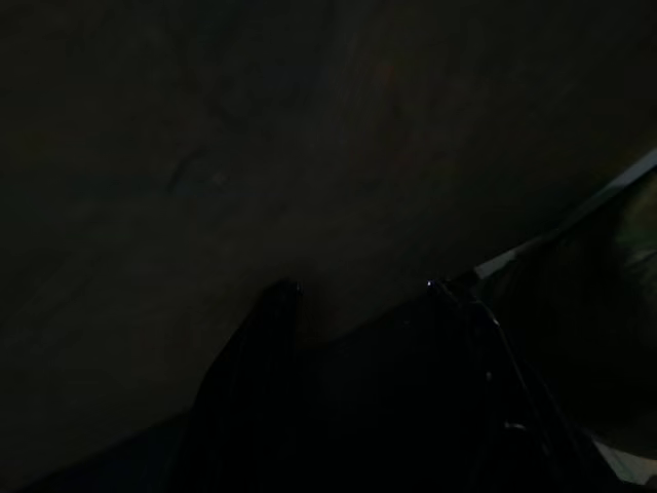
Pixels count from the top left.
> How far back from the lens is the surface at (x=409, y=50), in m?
0.209 meters
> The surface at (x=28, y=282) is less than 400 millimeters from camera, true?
yes
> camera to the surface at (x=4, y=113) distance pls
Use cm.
14.2 centimeters
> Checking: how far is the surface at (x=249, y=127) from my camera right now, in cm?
20.1 centimeters
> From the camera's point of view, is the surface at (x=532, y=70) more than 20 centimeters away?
yes
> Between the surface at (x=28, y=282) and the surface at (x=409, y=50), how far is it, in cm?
22.9 centimeters
